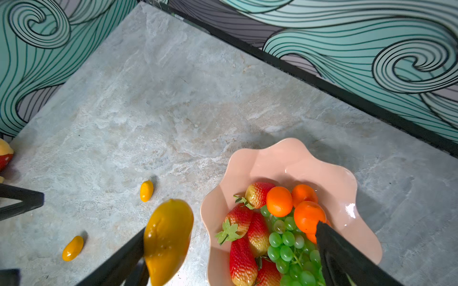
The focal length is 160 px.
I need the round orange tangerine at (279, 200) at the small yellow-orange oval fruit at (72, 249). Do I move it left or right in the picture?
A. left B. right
A
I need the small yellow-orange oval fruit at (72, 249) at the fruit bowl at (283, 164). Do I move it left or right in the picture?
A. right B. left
A
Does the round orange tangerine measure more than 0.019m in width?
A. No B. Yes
B
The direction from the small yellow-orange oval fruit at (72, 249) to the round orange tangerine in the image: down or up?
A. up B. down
A
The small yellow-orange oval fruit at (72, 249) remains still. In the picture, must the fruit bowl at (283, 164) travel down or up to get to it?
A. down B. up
A
